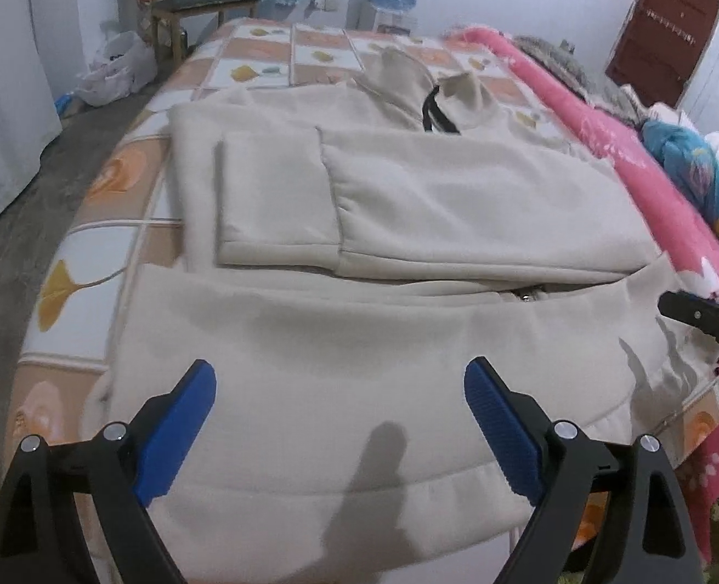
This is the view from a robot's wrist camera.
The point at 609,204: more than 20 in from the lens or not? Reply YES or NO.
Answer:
NO
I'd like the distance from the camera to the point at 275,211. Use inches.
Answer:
7.4 in
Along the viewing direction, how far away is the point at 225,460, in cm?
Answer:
12.5 cm
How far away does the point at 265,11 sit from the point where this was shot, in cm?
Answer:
132.2 cm
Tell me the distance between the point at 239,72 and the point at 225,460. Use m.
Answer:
0.398 m
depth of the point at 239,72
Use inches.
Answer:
12.7 in
